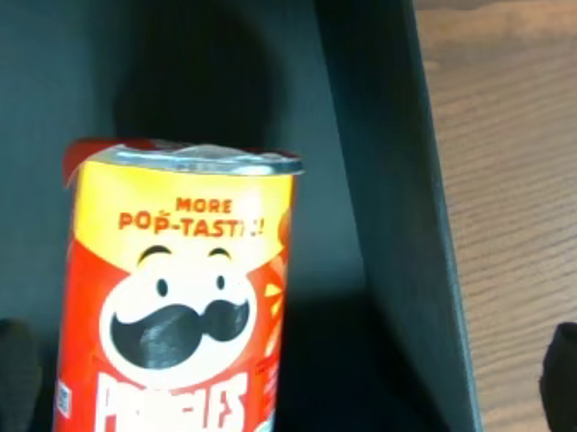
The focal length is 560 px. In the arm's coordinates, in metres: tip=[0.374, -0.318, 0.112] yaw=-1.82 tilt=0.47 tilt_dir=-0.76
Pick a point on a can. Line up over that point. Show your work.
Can: at (134, 362)
Where the gripper would land: (205, 229)
Offset right in the image ≈ -0.025 m
Offset up in the image ≈ -0.012 m
Image right, in the arm's axes = (cos(yaw), sin(yaw)) = (cos(-1.82), sin(-1.82)) = (-0.247, -0.969)
Image up, in the arm's axes = (-sin(yaw), cos(yaw)) = (0.969, -0.247)
Move = offset right × image right + offset up × image up = -0.025 × (-0.247, -0.969) + (-0.012) × (0.969, -0.247) = (-0.005, 0.027) m
New position = tip + move = (0.374, -0.318) + (-0.005, 0.027) = (0.369, -0.291) m
Length of the move = √((-0.005)² + 0.027²) = 0.027 m
Lined up already (within 0.02 m)? 0.027 ≥ 0.02, so no
